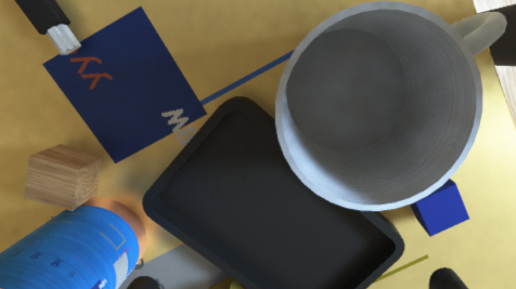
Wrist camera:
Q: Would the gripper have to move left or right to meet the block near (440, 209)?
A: right
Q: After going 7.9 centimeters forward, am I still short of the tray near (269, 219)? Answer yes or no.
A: yes
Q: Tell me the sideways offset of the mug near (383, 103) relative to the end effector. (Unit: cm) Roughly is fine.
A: right 6 centimeters
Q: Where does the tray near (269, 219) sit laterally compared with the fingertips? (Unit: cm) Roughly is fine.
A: left 2 centimeters
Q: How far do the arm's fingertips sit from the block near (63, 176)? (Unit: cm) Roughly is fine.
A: roughly 18 centimeters
